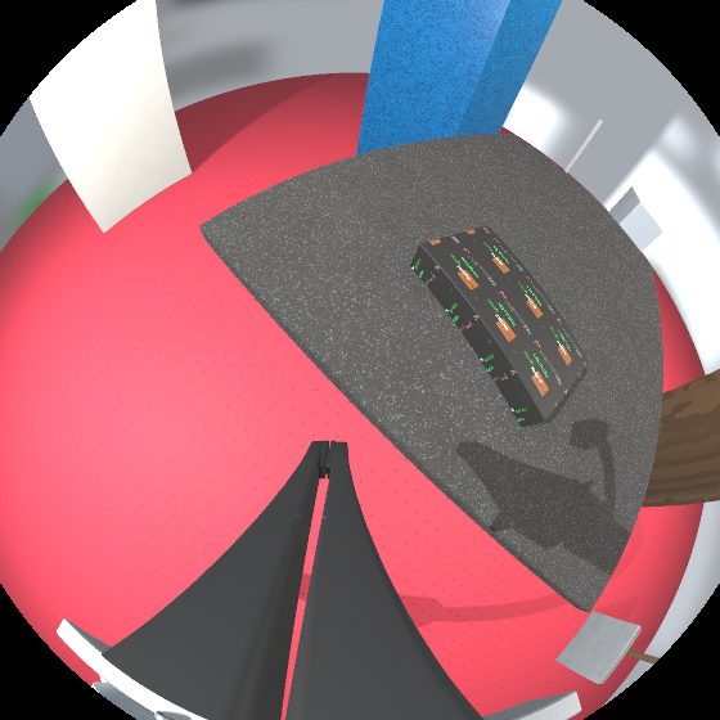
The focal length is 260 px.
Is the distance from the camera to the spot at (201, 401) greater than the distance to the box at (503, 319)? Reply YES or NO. YES.
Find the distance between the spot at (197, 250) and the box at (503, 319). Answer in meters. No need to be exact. ~1.22 m.
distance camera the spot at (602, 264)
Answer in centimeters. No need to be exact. ~36 cm.
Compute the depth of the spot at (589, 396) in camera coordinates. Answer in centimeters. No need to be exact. ~24 cm.
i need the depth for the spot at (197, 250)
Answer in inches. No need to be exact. ~37 in.
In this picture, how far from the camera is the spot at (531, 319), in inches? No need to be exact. ~9 in.
